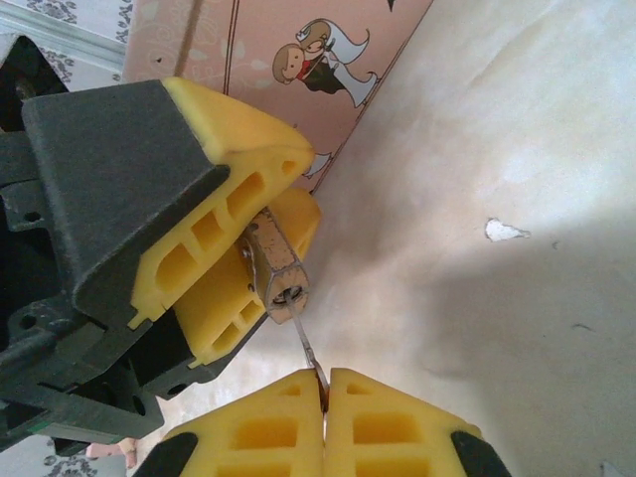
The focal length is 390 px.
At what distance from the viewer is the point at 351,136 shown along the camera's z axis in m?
0.162

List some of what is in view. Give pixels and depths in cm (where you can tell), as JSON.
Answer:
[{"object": "small brass padlock", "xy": [273, 260], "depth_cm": 9.4}, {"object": "thin grey key", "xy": [306, 348]}]

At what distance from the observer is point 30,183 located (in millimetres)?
88

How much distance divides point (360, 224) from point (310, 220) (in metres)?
0.023

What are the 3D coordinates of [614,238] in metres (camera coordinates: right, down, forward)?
(0.057, -0.001, 0.074)

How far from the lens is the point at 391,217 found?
5.23 inches

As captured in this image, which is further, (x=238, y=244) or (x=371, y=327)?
(x=371, y=327)

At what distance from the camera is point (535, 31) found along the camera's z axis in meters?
0.095

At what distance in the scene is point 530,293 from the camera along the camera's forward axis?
87mm

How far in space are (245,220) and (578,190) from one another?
7.5 cm

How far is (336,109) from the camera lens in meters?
0.147

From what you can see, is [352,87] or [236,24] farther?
[352,87]

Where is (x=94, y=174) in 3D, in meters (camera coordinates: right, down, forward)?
(-0.046, -0.014, 0.080)

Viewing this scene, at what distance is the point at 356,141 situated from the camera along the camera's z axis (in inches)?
6.22

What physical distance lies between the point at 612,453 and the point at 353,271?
0.299 ft

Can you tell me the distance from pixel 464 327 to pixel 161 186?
8.0cm

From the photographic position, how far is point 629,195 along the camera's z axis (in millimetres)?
73

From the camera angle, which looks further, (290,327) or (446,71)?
(290,327)
